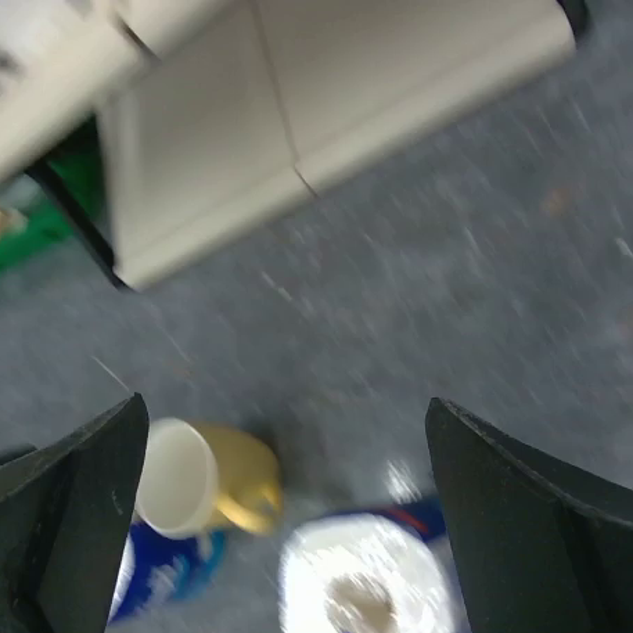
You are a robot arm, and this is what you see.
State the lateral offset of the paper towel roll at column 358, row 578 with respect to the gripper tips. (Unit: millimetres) Right by 38 millimetres.
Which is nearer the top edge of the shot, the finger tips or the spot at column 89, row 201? The spot at column 89, row 201.
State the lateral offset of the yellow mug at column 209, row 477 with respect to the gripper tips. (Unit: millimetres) Left by 54 millimetres.
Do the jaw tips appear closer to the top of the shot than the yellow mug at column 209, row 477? Yes.
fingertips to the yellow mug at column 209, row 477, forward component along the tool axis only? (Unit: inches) 3.4 inches.
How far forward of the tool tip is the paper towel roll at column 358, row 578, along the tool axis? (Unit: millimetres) 10 millimetres.
